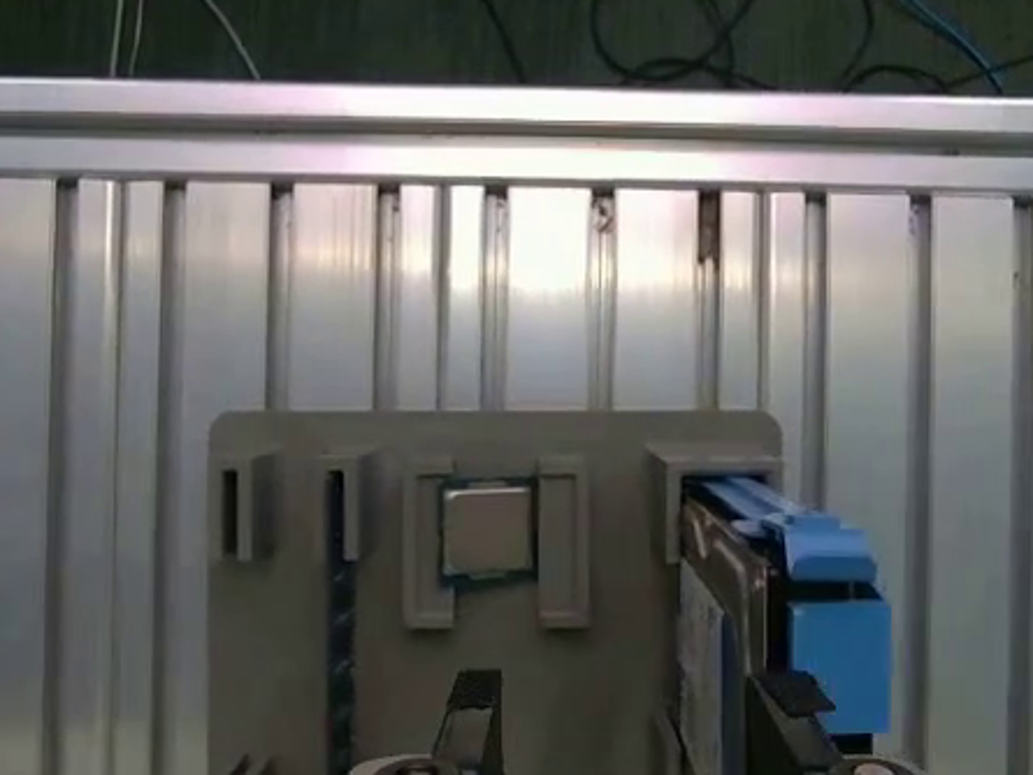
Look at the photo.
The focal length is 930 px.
The small square chip is the target. Which way does the disk have to move in the image to reach it, right or left?

left

Can you confirm whether the small square chip is wider than 5.6 cm? (Y/N)

N

